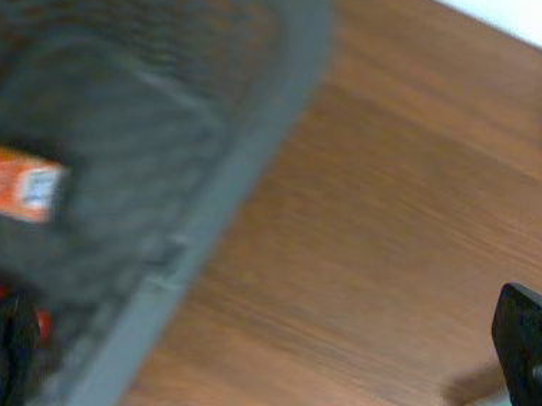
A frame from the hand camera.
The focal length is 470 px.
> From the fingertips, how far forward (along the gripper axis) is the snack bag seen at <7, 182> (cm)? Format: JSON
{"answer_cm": 28.1}
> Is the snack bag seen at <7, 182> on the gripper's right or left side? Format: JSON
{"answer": "left"}
